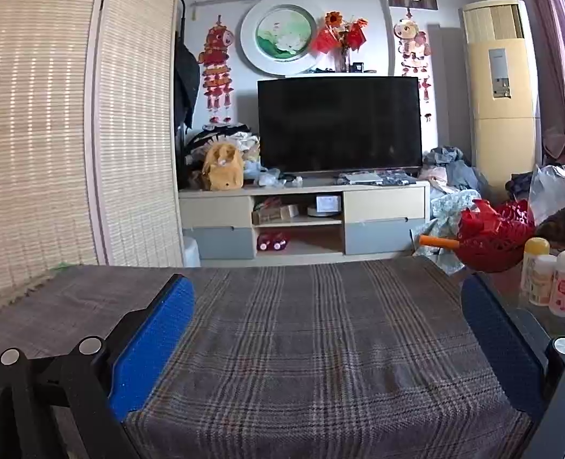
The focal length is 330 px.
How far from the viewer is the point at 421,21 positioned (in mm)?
1916

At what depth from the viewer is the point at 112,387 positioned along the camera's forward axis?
2.82 inches

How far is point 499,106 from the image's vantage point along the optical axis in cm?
160.5

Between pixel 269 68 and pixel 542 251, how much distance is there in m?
2.088

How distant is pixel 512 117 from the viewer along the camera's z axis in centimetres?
156.1

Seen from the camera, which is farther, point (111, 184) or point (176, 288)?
point (111, 184)

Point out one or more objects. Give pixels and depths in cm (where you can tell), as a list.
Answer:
- bamboo folding screen [29, 100]
- red basket [492, 240]: 57.4 cm
- TV [338, 122]: 202.4 cm

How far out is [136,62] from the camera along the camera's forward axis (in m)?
1.028

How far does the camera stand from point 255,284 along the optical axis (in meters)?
0.704

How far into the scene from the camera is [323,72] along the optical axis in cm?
206.8

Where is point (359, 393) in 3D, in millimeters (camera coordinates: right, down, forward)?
(83, 196, 349)

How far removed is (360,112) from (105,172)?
5.310 feet

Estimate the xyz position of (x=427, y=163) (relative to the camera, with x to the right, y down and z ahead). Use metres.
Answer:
(0.935, -0.416, 1.973)

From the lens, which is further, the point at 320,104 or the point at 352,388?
the point at 320,104

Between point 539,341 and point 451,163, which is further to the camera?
point 451,163

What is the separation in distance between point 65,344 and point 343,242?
153.1 centimetres

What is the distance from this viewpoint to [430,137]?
210.8 cm

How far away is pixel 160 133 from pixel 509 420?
136.6 cm
